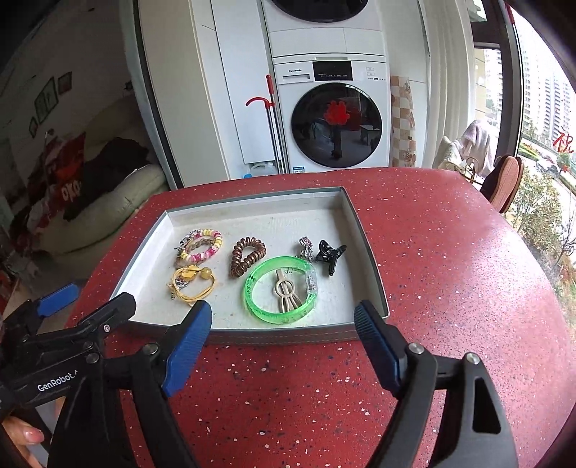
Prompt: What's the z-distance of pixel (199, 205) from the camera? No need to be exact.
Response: 33 centimeters

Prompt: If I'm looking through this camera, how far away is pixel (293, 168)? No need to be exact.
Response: 123 centimeters

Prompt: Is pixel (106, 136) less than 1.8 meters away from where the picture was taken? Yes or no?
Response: yes

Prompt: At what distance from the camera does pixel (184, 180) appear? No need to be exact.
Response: 102 centimeters

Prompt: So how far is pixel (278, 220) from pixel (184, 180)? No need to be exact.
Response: 91 centimeters

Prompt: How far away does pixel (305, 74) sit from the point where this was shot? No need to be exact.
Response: 85 centimeters

